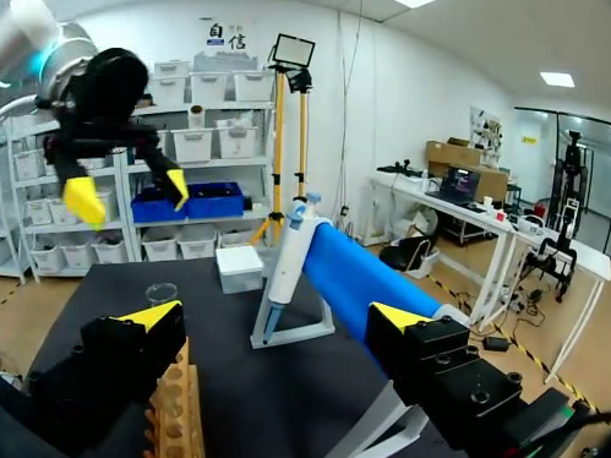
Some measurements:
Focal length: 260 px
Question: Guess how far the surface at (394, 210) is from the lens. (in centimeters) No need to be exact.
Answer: About 299 cm.

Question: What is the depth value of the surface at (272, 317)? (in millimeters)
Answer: About 340 mm.

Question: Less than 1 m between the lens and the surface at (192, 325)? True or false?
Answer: True.

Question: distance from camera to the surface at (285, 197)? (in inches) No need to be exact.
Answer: About 98 in.

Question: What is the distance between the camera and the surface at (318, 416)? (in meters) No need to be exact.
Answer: About 0.31 m.

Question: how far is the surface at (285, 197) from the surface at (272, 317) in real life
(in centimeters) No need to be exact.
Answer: About 220 cm.

